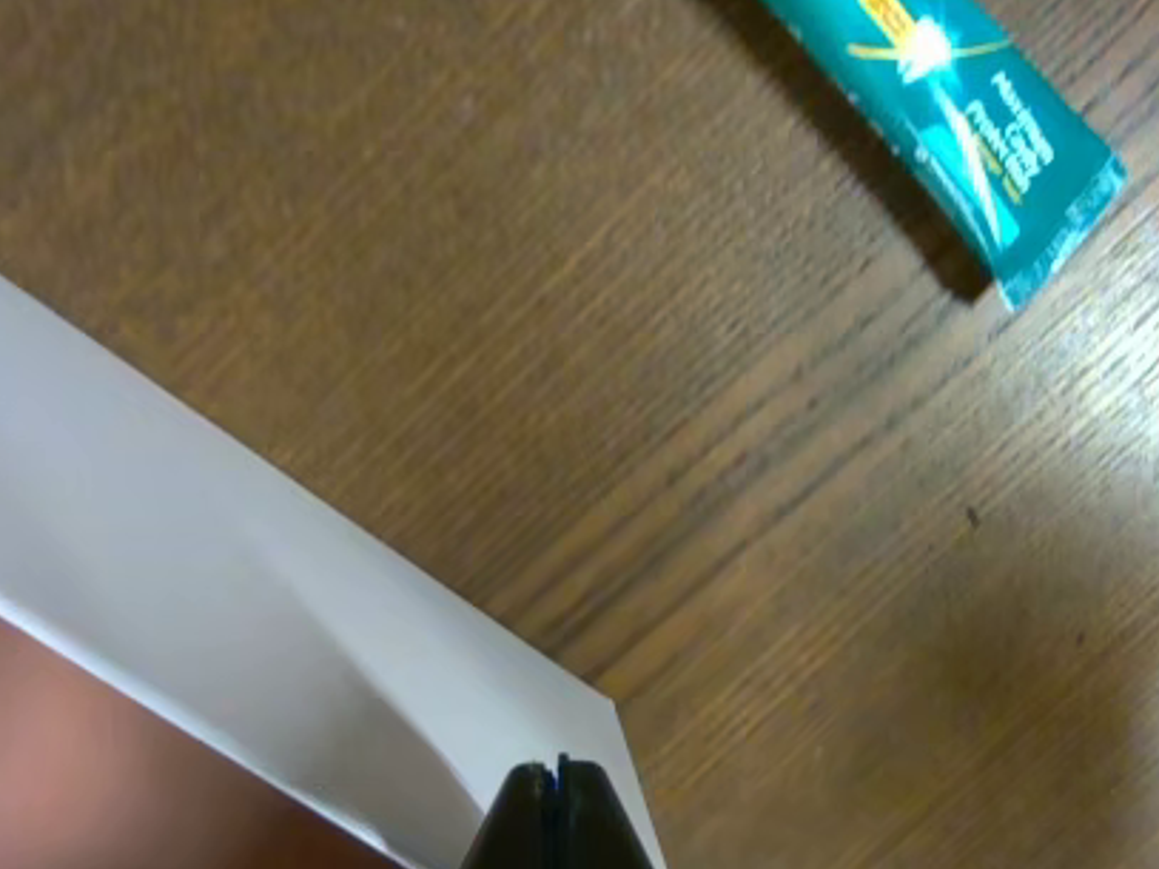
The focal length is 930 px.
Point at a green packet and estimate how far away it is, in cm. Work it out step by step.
Pixel: (1023, 172)
Endpoints: (884, 136), (1006, 37)
Span in the image = √((1006 - 884)² + (136 - 37)²) = 157 px
Real span ≈ 2.5 cm
Depth = focal length · real span / span in the image = 930 · 2.5 / 157 = 14.8 cm
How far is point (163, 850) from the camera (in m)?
0.190
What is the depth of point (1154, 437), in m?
0.188
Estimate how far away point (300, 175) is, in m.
0.165
